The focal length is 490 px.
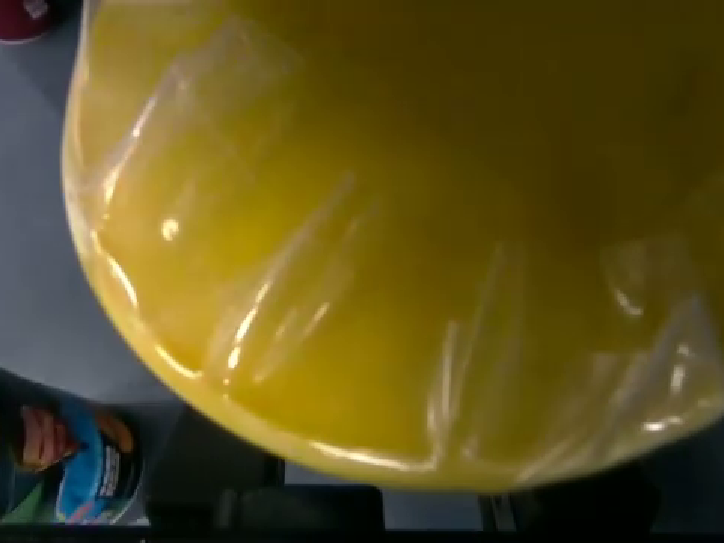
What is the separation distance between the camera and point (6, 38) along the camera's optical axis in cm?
37.2

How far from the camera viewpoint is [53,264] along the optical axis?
29.4cm

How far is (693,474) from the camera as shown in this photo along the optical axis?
0.859 feet

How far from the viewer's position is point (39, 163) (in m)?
0.33

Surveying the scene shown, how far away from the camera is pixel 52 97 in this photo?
0.35m

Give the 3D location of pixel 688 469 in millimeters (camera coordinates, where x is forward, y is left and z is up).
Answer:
(263, -165, -101)

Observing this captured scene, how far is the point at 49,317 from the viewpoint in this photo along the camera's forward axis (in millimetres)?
278

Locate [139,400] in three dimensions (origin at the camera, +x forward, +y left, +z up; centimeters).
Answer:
(25.9, 12.0, -7.0)

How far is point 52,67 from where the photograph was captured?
1.210 ft

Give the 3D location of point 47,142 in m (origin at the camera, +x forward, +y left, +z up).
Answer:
(0.336, 0.224, 0.092)

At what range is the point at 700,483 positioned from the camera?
0.26 meters

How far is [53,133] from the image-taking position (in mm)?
339

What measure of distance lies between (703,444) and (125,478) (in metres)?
0.29

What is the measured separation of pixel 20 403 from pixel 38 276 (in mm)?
154
